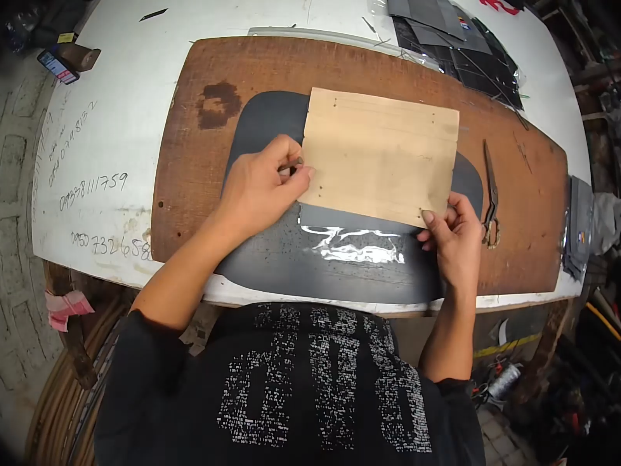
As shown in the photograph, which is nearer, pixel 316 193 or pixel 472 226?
pixel 472 226

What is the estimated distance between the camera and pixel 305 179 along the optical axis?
0.867 feet

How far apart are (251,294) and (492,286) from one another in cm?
44.7

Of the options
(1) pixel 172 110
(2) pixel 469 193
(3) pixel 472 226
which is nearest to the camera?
(3) pixel 472 226

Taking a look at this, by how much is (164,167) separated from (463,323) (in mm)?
493

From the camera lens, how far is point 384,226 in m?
0.331

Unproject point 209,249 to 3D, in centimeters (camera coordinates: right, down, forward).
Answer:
(-11.4, 1.9, 25.3)

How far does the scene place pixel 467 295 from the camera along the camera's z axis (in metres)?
0.252

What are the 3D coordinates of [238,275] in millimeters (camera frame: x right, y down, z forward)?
(-101, 60, 324)

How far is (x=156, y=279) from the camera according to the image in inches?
10.06

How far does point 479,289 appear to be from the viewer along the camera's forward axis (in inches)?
13.99

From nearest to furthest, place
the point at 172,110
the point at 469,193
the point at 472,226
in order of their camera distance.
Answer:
the point at 472,226 < the point at 172,110 < the point at 469,193

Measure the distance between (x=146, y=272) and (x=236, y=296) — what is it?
0.572ft

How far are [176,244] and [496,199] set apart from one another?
54.0cm

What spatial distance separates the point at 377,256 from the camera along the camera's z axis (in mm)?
329

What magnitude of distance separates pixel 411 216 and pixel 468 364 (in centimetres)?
26.4

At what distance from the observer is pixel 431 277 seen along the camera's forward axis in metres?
0.346

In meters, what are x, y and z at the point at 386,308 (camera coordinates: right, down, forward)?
(0.125, 0.124, 0.367)

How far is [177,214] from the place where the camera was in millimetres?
316

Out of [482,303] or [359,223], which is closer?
[359,223]

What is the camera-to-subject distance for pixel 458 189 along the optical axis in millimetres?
361

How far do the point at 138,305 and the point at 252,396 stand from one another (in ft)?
0.653
